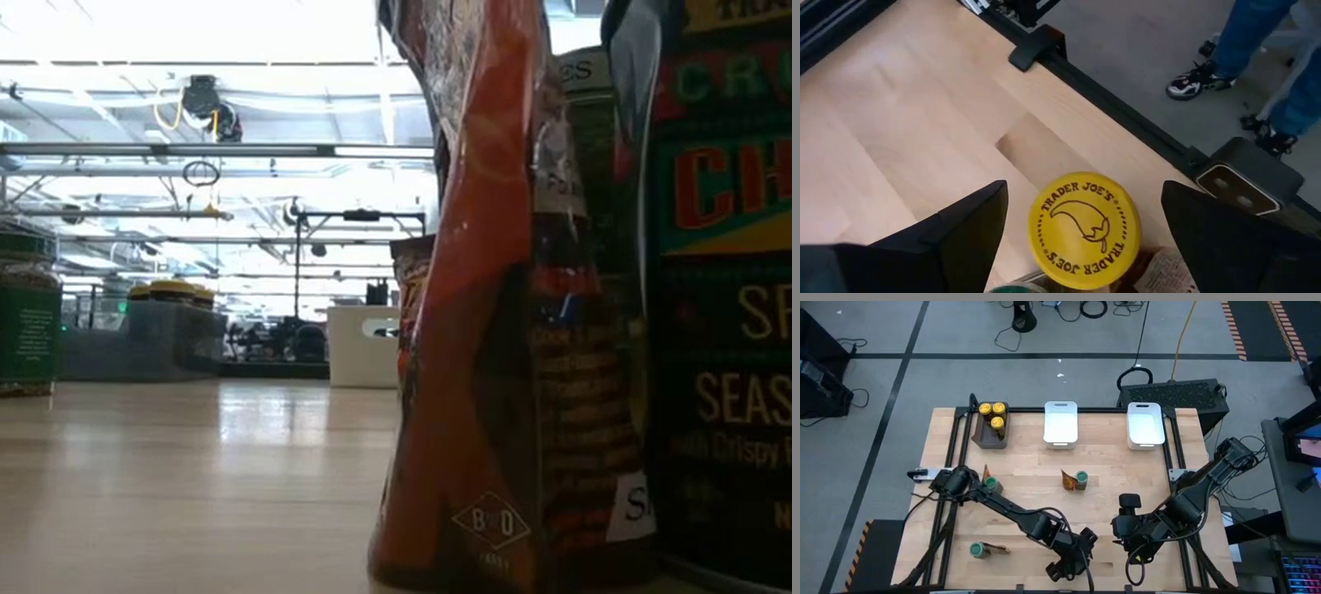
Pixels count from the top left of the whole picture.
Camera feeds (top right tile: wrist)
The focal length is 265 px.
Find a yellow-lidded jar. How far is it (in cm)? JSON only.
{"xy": [1083, 230], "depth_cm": 10.8}
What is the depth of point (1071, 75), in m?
0.261
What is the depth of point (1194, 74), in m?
1.050
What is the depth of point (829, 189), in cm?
25.5
